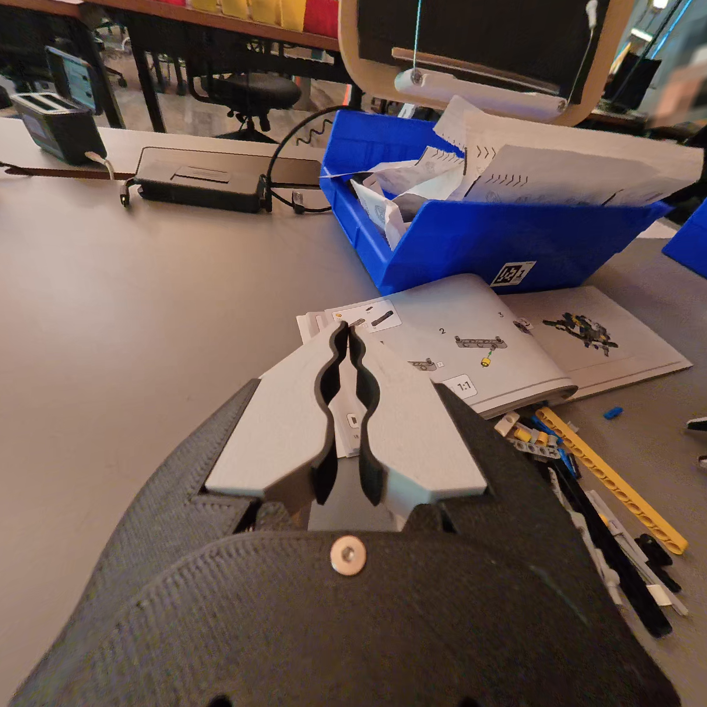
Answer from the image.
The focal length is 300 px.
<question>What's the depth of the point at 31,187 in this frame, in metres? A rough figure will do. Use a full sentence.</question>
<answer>The point at 31,187 is at a depth of 0.31 m.</answer>
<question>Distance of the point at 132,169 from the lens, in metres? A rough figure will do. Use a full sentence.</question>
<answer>The distance from the camera to the point at 132,169 is 0.37 m.</answer>
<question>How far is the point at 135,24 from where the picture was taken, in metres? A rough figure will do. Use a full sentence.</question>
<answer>Judging by eye, the point at 135,24 is 1.12 m from the camera.</answer>
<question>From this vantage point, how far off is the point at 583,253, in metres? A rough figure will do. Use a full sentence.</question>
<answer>From where the picture was taken, the point at 583,253 is about 0.30 m away.</answer>
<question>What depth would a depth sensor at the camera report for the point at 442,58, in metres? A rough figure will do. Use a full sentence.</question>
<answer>The z-distance from the camera to the point at 442,58 is 0.31 m.</answer>
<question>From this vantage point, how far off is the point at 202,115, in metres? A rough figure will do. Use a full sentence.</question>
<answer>Measured from the camera, the point at 202,115 is 2.67 m away.</answer>
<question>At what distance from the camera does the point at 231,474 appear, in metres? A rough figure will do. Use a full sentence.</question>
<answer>The distance between the lens and the point at 231,474 is 0.07 m.</answer>
